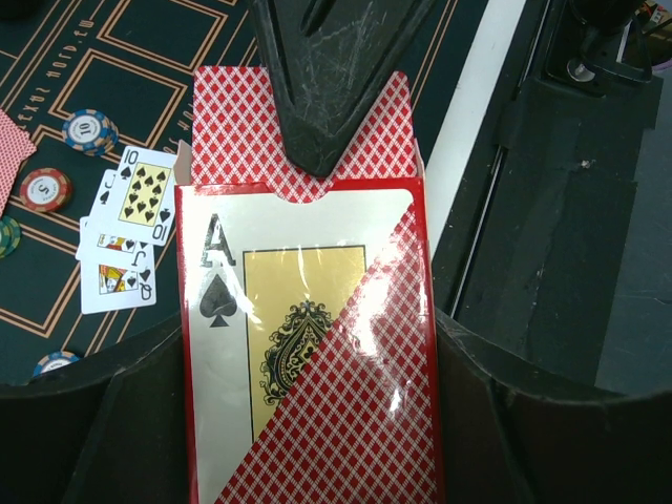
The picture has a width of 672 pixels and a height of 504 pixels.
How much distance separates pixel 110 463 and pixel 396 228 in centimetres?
7.9

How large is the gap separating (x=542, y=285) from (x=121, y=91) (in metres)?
0.440

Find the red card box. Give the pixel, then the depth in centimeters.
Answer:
(305, 347), 10.2 centimeters

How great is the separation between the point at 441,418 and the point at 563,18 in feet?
1.610

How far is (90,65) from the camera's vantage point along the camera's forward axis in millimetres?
401

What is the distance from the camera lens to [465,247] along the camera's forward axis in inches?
15.29

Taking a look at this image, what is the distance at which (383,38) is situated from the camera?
10.1cm

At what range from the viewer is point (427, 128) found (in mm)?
407

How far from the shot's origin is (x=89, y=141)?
367mm

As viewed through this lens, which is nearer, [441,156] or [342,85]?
[342,85]

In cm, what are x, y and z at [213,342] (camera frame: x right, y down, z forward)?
(-2.9, 2.1, 10.1)

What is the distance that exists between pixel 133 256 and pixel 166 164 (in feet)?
0.297

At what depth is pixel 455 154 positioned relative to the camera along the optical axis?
0.404 meters

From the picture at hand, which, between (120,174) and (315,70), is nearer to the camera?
(315,70)

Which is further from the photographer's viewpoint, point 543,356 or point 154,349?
point 543,356

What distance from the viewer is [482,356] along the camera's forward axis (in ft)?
0.296

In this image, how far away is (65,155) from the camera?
0.379m

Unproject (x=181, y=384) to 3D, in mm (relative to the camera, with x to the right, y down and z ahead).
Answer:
(-37, 31, 101)
